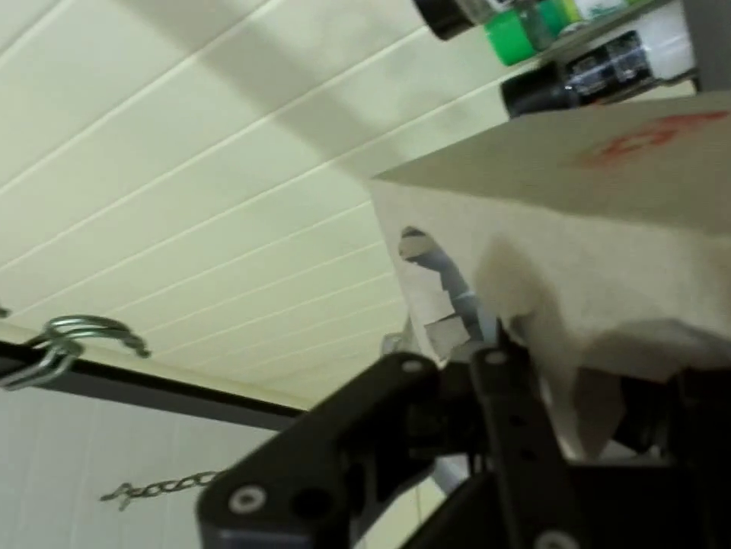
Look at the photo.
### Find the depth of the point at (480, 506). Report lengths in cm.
The camera is 8.7 centimetres from the point at (480, 506).

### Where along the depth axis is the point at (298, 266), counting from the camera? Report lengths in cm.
It's roughly 78.6 centimetres from the lens.

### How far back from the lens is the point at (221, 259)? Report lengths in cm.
That's 76.4 centimetres.

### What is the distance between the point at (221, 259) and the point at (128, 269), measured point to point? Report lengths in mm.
That's roughly 125 millimetres.

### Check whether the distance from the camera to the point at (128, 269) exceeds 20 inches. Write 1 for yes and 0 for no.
1

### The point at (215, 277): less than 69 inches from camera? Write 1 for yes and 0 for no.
1

